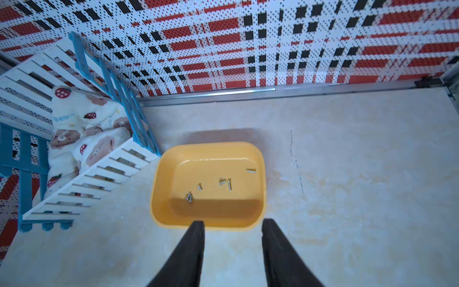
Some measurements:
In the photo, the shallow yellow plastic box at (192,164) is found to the left of the gripper.
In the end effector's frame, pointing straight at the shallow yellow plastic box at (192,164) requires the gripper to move down.
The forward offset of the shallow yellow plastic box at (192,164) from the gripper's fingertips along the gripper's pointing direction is 288 mm.
